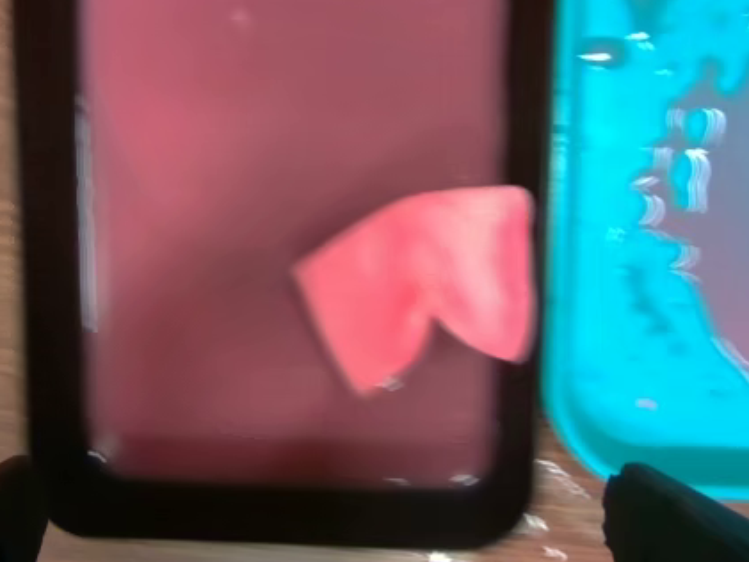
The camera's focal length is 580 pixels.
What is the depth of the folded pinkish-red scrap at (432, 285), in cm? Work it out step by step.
Real size: about 8.0 cm
Edge pixels: (309, 312), (532, 264)
Size in the image = sqrt((532 - 309)^2 + (312 - 264)^2) = 228 px
Depth = focal length * real size / size in the image = 580 * 8.0 / 228 = 20.4 cm
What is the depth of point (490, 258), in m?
0.190
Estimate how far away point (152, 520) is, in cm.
23.1
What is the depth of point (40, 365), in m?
0.222
